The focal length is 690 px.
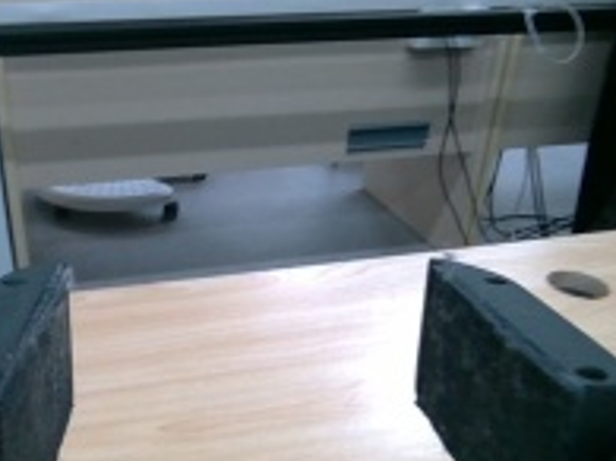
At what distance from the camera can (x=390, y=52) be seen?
163.3 centimetres

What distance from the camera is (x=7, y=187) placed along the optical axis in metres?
1.39

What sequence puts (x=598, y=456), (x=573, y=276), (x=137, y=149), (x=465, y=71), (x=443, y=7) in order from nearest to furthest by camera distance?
(x=598, y=456) → (x=573, y=276) → (x=443, y=7) → (x=137, y=149) → (x=465, y=71)

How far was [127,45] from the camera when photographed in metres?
1.09

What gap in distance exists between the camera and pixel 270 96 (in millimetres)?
1605

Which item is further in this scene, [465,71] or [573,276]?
[465,71]

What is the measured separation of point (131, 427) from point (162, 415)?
24mm

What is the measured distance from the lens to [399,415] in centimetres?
45.6

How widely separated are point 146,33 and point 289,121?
59.5cm

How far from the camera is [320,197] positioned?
91.58 inches

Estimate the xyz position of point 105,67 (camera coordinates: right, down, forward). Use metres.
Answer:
(-0.427, -0.343, 1.409)

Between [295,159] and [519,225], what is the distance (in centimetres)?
69.7

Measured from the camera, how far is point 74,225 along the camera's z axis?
77.85 inches

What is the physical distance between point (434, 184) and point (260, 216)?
544mm

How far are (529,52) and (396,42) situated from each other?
33.9 centimetres

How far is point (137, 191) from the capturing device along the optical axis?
201.3 centimetres

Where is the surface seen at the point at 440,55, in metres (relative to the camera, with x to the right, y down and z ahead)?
(0.289, -0.399, 1.678)

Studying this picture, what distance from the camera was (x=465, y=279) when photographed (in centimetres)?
10.1

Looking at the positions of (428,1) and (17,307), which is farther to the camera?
(428,1)

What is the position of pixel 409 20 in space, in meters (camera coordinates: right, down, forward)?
(0.169, -0.372, 1.296)

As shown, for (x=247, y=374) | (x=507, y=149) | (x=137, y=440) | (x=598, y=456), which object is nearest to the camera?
(x=598, y=456)

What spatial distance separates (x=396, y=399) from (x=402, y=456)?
2.13 inches

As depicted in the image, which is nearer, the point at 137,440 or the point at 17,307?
the point at 17,307
